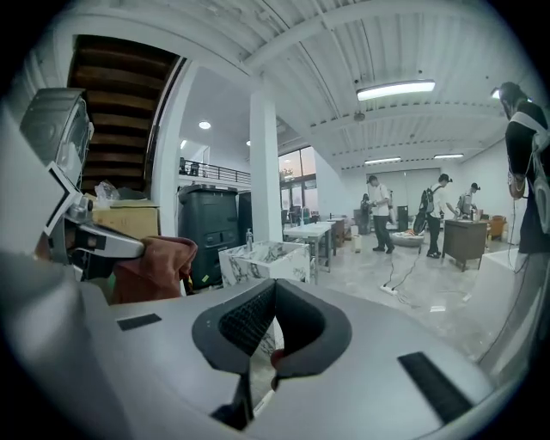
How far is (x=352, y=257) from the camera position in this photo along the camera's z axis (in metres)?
2.487

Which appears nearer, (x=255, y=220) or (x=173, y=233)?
(x=173, y=233)

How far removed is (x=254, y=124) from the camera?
4.324ft

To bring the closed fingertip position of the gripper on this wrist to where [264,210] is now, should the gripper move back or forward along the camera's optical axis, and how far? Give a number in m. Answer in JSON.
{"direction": "forward", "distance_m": 1.172}

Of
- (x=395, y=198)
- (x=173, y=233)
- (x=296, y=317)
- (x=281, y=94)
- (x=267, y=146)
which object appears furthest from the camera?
(x=395, y=198)

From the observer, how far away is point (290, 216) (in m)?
4.434

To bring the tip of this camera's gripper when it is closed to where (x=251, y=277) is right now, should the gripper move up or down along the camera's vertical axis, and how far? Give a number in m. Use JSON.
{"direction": "down", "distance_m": 0.268}

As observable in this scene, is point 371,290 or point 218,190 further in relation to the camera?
point 371,290

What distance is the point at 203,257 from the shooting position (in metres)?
1.022

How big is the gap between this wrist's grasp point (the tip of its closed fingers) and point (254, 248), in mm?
922

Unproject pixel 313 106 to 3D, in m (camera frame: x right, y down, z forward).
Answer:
(0.676, -1.950, 1.852)

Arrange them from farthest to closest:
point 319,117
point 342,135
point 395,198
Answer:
point 395,198 > point 342,135 > point 319,117

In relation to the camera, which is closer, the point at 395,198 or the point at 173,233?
the point at 173,233

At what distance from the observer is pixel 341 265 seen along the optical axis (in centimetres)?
216.0

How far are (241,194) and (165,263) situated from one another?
149.1 cm

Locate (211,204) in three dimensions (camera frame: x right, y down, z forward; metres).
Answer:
(-0.582, -0.108, 1.122)

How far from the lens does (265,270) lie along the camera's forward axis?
574 mm

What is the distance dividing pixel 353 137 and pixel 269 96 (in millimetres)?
2556

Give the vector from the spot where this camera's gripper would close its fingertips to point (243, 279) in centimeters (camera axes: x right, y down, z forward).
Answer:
(-17.1, 30.9, 57.3)

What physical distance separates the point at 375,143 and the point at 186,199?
449.0 centimetres

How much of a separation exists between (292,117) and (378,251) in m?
3.427

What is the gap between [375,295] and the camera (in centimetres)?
117.7

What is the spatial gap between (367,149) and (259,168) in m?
3.876

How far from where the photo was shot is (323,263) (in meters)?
2.378

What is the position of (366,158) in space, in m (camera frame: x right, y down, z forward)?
(2.933, -1.840, 3.467)

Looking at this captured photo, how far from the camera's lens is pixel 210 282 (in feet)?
3.379

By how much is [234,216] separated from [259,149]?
76.8 cm
